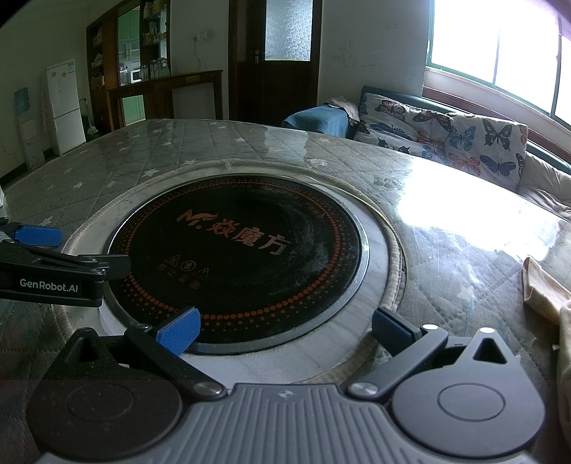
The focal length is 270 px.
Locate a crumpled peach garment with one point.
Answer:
(546, 299)

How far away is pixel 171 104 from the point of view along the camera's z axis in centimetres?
248.0

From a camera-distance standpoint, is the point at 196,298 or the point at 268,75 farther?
the point at 268,75

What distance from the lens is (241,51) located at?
6.395ft

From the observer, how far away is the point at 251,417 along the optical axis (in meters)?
0.050

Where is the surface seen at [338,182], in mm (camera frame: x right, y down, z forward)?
(63, -79, 308)

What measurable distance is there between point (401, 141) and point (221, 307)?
5.119 ft

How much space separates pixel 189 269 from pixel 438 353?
17.1 cm

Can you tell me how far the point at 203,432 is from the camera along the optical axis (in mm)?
45

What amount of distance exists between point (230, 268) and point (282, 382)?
95mm

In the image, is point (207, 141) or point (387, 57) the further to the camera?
point (387, 57)

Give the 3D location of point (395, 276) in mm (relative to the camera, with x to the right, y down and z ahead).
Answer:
(82, 22, 187)

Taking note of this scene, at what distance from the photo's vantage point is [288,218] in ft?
0.816

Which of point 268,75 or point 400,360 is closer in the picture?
point 400,360

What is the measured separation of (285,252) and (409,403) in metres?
0.167

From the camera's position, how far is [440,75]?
1668 millimetres

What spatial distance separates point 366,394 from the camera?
56mm

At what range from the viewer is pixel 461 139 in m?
1.259
